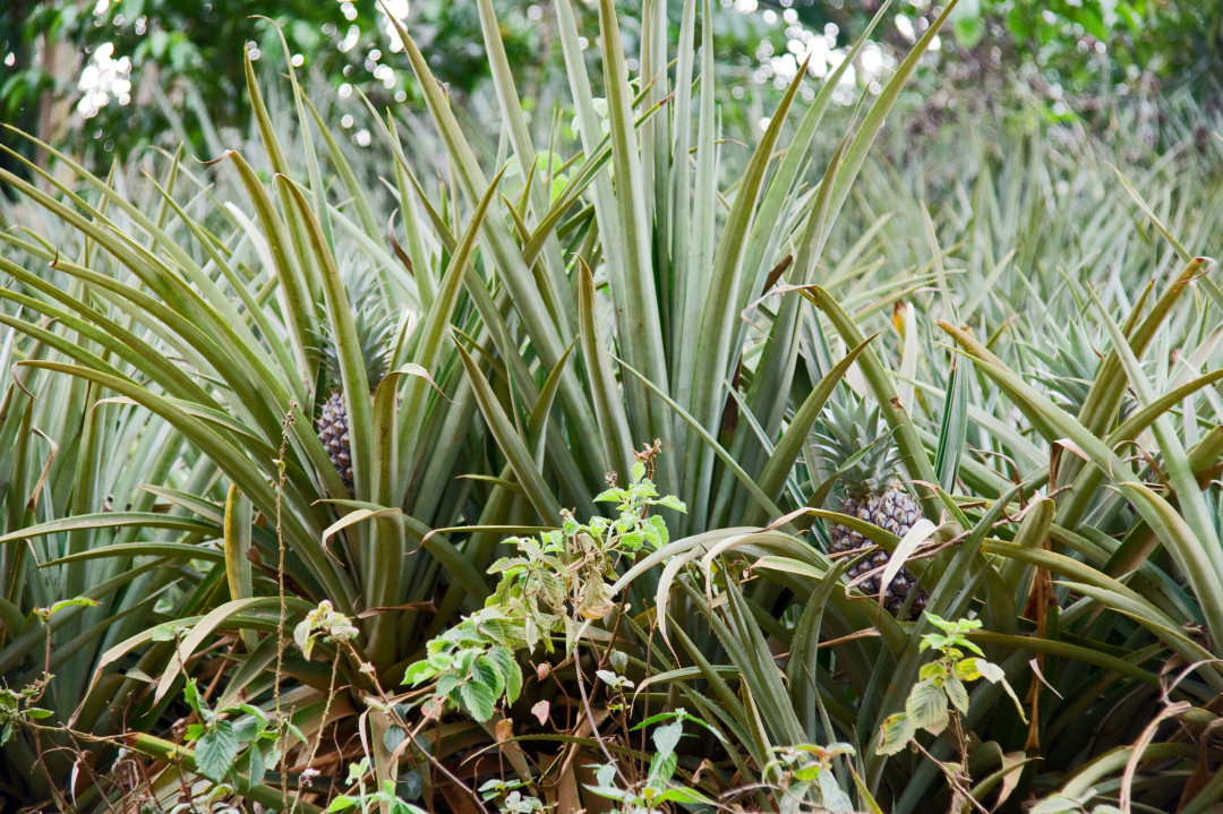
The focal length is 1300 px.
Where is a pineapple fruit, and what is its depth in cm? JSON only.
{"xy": [870, 496], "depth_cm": 151.9}
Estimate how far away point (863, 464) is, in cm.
150.7
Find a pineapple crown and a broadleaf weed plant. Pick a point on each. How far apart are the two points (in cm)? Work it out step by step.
Pineapple crown: pixel (365, 331), depth ≈ 164.5 cm
Broadleaf weed plant: pixel (544, 597), depth ≈ 136.4 cm
Offset in the image plane ≈ 38.0 cm
Depth offset = 164.5 - 136.4 = 28.1 cm
Straight-line distance = √(offset in the image plane² + depth offset²) = √(38.0² + 28.1²) = 47.3 cm
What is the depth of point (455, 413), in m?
1.630
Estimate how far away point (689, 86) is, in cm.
167.9
